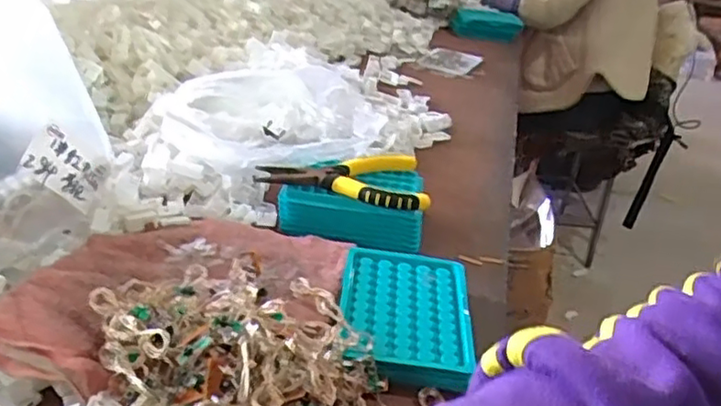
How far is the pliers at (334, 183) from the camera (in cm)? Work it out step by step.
Edge pixels: (254, 177), (430, 204)
Physical span parallel to the image plane ≈ 16.6 cm
Apparent span = √((430 − 254)² + (204 − 177)²) = 178 px
Focal length ≈ 650 px
Depth = focal length × physical span ÷ apparent span = 650 × 16.6 ÷ 178 = 60.6 cm
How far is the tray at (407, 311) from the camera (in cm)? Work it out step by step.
Edge pixels: (407, 253), (407, 384)
Physical span parallel to the image plane ≈ 9.9 cm
Apparent span = 384 − 253 = 131 px
Depth = focal length × physical span ÷ apparent span = 650 × 9.9 ÷ 131 = 49.1 cm
